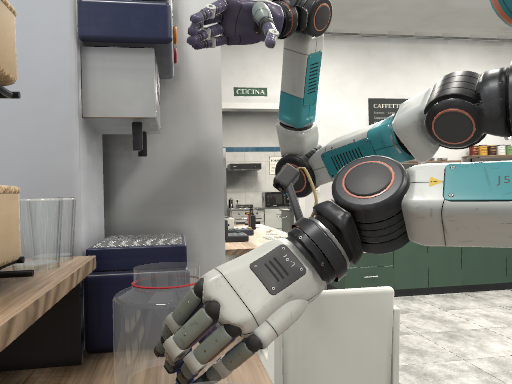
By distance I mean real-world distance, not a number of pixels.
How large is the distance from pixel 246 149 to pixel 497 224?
8853 millimetres

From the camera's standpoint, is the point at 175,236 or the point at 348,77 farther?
the point at 348,77

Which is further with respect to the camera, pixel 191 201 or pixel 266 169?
pixel 266 169

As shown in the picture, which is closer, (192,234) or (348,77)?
(192,234)

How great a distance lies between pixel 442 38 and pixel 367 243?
19.863 ft

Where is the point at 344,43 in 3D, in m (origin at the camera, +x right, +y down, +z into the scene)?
(1.060, -1.778, 5.540)

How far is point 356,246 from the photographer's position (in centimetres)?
42.5

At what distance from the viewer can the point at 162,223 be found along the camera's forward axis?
40.00 inches

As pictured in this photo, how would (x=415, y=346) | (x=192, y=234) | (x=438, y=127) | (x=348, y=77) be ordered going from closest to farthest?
(x=438, y=127) → (x=192, y=234) → (x=415, y=346) → (x=348, y=77)

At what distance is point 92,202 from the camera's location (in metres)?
0.837

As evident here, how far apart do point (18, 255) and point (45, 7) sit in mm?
435

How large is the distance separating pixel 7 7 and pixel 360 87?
5.423m

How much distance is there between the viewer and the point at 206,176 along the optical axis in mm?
1033

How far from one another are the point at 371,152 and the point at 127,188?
52.0 cm

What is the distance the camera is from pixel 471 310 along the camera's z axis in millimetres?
4387

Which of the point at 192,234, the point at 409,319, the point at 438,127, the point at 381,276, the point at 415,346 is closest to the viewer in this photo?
the point at 438,127

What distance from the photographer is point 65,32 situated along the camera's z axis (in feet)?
2.392

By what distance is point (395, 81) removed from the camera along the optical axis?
18.522 feet

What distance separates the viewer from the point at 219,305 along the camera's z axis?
371 millimetres

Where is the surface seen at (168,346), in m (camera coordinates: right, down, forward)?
(-0.071, 0.126, 0.376)

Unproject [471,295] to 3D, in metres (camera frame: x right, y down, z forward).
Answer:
(2.333, 1.120, 5.007)

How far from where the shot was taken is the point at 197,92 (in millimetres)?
1032

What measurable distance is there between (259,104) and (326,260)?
506.3 centimetres
